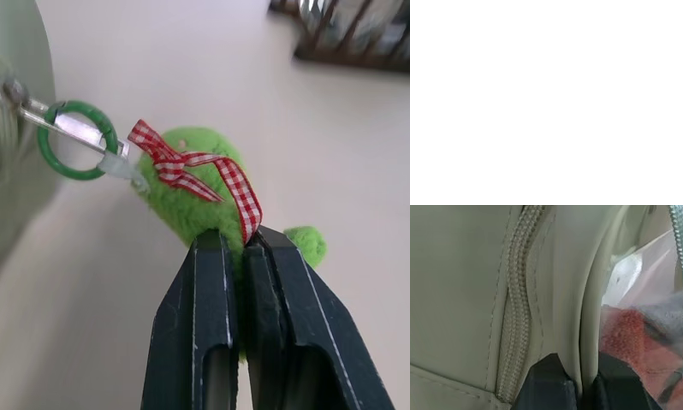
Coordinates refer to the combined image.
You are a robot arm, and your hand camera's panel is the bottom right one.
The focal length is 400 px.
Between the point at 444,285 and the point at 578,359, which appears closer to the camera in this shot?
the point at 578,359

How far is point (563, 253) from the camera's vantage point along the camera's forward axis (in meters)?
0.087

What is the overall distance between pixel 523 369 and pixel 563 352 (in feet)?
0.105

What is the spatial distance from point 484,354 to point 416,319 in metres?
0.029

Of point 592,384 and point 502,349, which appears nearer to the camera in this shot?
point 592,384

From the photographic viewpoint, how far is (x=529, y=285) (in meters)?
0.108

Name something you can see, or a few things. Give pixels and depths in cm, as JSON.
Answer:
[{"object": "zip teeth", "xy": [520, 294], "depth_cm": 11.0}]

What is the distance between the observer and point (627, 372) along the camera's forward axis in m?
0.084

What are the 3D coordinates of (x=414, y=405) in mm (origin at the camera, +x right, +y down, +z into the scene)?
(-51, 38, 148)

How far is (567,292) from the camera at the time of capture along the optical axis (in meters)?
0.084

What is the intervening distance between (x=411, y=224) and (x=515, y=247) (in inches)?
1.48

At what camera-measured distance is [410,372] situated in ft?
0.471

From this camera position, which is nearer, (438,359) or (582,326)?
(582,326)

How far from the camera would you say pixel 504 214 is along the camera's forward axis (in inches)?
4.31

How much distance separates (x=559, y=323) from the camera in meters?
0.087

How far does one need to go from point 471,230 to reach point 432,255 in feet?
0.054

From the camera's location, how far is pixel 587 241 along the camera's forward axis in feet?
0.268

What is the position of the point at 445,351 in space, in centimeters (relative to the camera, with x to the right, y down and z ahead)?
(-3.4, 1.5, 13.1)
